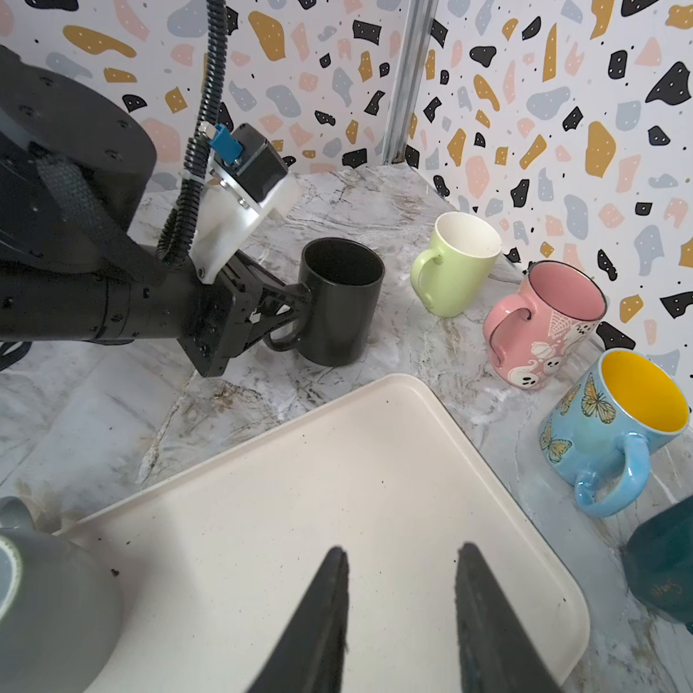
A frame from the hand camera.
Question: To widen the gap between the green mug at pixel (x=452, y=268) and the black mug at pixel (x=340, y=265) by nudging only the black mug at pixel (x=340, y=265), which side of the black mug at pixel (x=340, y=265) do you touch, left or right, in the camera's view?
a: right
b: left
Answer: a: right

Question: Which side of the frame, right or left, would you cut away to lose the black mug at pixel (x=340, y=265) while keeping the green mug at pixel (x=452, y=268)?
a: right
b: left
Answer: b: left

